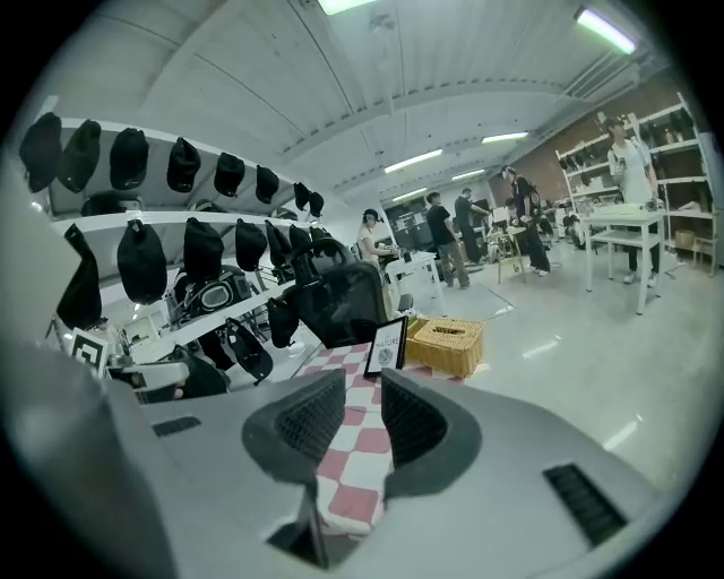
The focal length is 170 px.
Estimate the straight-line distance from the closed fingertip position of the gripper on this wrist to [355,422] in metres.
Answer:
0.396

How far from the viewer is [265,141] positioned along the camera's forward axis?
1.616 metres

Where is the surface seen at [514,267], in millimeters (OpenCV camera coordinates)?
(2460, -321, 2197)

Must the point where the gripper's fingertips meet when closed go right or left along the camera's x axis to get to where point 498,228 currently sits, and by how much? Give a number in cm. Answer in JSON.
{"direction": "right", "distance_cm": 190.8}

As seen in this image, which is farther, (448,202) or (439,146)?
(448,202)

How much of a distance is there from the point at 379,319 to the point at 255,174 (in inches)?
49.04

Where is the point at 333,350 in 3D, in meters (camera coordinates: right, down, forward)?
(-0.138, 0.306, 0.795)

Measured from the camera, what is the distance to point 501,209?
5.697 ft

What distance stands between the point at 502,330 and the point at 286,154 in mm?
3417

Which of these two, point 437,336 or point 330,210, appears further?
point 330,210

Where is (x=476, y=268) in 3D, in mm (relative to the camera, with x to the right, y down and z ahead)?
(2373, -386, 3108)

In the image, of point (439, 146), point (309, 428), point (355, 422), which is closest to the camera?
point (309, 428)

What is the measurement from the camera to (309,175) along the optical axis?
9.620 feet

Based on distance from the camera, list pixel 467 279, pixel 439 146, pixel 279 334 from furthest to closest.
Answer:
pixel 439 146 → pixel 467 279 → pixel 279 334

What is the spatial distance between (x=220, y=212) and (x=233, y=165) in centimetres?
31.2

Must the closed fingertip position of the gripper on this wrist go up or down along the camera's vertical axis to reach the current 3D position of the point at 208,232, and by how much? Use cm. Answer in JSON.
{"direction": "up", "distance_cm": 24.4}

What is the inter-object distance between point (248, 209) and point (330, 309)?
4.654ft

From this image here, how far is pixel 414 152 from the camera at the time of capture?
3092mm

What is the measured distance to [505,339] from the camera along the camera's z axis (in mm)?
1150

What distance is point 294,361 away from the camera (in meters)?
0.822

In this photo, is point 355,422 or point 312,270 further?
point 312,270

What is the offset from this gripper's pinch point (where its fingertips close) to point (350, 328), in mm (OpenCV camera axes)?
(-51, 155, 736)

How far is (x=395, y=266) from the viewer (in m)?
2.055

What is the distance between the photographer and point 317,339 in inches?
40.74

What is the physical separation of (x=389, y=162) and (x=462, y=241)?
7.952 feet

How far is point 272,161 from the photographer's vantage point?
78.20 inches

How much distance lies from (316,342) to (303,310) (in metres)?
0.295
